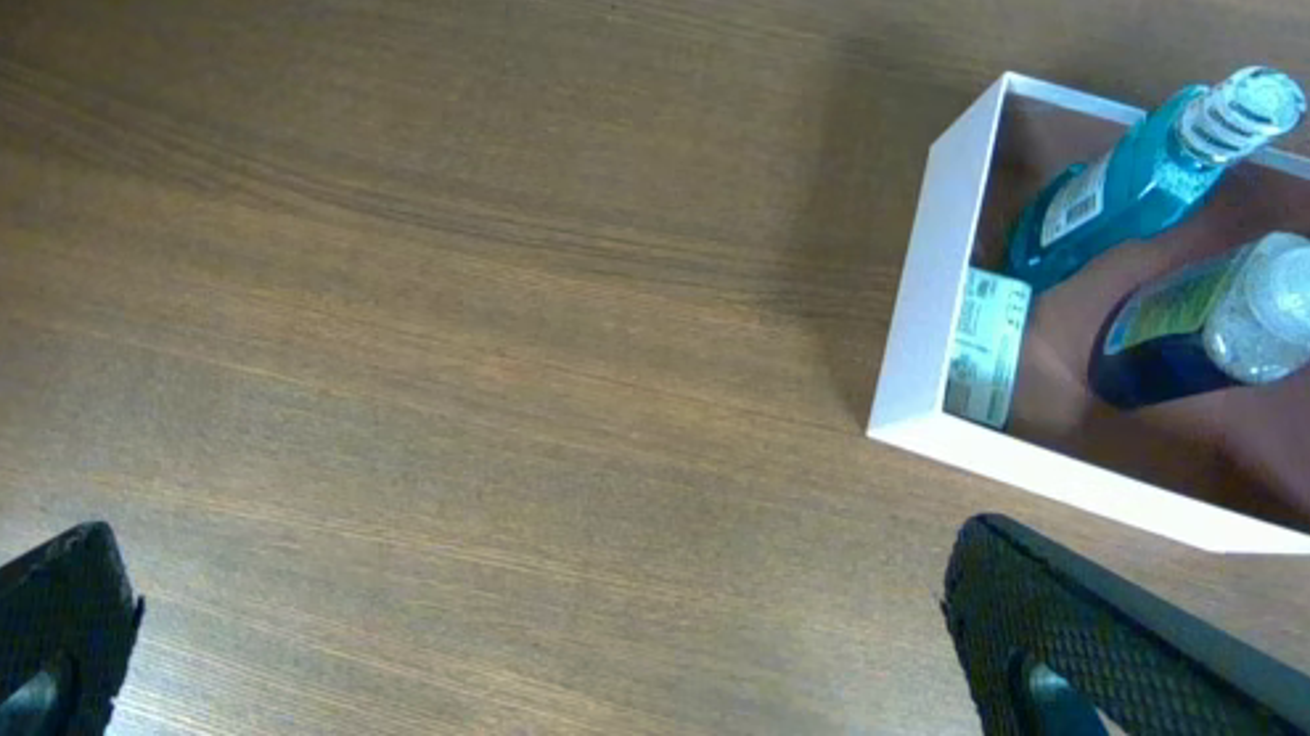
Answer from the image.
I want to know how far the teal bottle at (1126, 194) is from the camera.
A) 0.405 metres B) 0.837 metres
A
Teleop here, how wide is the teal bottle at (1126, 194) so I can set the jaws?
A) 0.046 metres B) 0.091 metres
A
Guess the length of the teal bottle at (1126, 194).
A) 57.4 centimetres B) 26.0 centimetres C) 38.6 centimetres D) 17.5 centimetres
D
